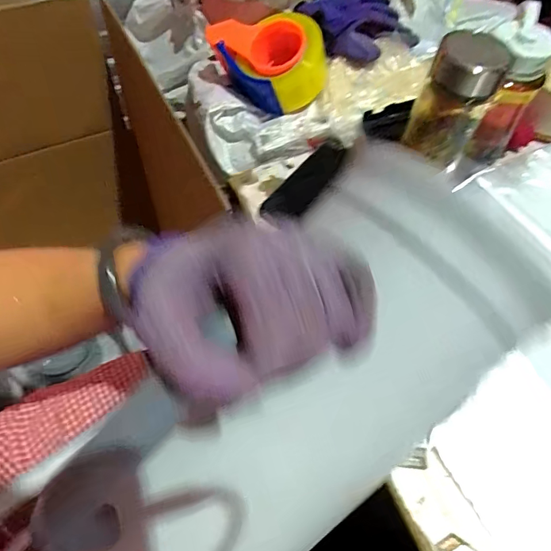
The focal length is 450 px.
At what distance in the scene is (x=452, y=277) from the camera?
0.246m

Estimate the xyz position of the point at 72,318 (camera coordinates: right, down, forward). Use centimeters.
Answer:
(-13.6, 2.9, 29.3)

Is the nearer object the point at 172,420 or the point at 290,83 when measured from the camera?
the point at 172,420

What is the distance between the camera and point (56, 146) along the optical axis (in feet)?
2.988

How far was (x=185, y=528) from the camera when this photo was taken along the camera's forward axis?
252mm

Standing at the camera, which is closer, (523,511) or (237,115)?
(523,511)

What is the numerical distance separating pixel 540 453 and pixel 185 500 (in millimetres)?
345

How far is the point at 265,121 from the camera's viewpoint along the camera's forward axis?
26.02 inches

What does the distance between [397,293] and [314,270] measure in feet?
0.180

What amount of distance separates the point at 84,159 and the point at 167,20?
33.1 cm

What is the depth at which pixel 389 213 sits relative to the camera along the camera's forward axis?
0.237m

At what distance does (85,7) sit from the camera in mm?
672

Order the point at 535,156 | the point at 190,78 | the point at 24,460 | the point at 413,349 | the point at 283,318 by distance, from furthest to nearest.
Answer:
the point at 190,78, the point at 535,156, the point at 24,460, the point at 413,349, the point at 283,318

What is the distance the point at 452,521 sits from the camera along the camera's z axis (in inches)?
15.89

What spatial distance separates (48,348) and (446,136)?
44.2 cm

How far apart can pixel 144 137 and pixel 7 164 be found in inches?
18.54

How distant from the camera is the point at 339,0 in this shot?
647 millimetres

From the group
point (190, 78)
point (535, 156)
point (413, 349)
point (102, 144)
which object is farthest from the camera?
point (102, 144)

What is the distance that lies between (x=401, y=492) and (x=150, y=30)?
86.6 cm

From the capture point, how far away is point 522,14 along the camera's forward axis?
49.3cm

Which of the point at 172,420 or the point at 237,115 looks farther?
the point at 237,115

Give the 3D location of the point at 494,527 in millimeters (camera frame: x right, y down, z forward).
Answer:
(194, 223, 403)

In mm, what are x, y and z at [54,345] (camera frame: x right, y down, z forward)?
(-163, 52, 323)
